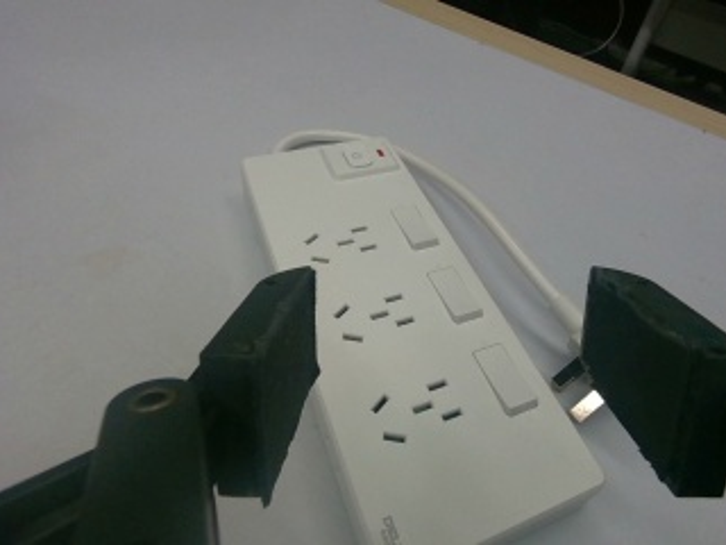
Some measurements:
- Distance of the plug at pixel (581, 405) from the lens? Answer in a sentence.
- The camera is separated from the plug at pixel (581, 405) by 201 mm.
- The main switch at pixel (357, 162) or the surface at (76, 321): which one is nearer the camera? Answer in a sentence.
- Checking the main switch at pixel (357, 162) against the surface at (76, 321), the one with less depth is the surface at (76, 321).
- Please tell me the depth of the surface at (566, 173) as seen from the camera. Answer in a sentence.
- The surface at (566, 173) appears at a camera distance of 316 mm.
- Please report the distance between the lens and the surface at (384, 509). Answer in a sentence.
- The surface at (384, 509) appears at a camera distance of 156 mm.
